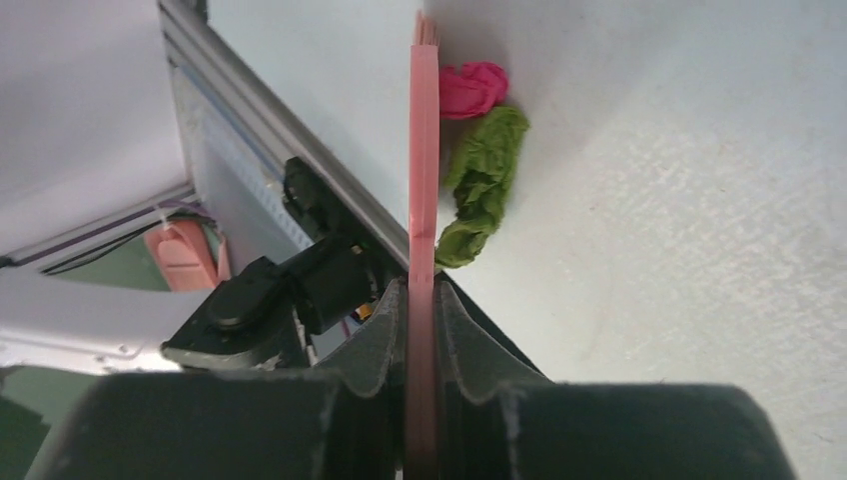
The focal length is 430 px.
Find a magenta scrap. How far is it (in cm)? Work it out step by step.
Pixel: (472, 88)
Endpoints: (473, 62), (474, 116)
Span in the image = sqrt((474 - 473)^2 + (116 - 62)^2) = 54 px
True span: about 2.4 cm
Depth = focal length * true span / span in the image = 430 * 2.4 / 54 = 19.1 cm
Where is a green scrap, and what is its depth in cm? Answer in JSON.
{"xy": [482, 186], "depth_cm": 22.3}
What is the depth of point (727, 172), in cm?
15.3
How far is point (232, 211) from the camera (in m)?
0.549
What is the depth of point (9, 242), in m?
0.479
